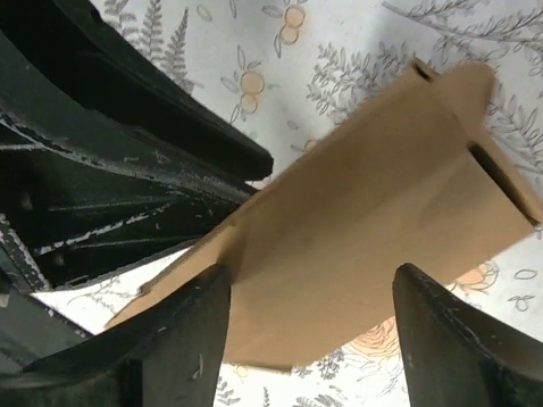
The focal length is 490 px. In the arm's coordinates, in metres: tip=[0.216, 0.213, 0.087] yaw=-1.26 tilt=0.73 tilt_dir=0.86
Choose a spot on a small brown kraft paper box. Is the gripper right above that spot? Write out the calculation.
Small brown kraft paper box: pixel (407, 190)
Going straight down, the gripper lands at: (318, 266)
Offset right in the image ≈ 0.026 m
Offset up in the image ≈ 0.025 m
Image right, in the arm's axes = (cos(yaw), sin(yaw)) = (cos(-1.26), sin(-1.26)) = (0.306, -0.952)
Image up, in the arm's axes = (-sin(yaw), cos(yaw)) = (0.952, 0.306)
Move = offset right * image right + offset up * image up = 0.026 * (0.306, -0.952) + 0.025 * (0.952, 0.306) = (0.032, -0.017) m
Goal = tip + move = (0.216, 0.213) + (0.032, -0.017) = (0.248, 0.196) m
Distance to move = sqrt(0.032^2 + (-0.017)^2) = 0.036 m
Lined up (within 0.02 m)? 0.036 >= 0.02, so no
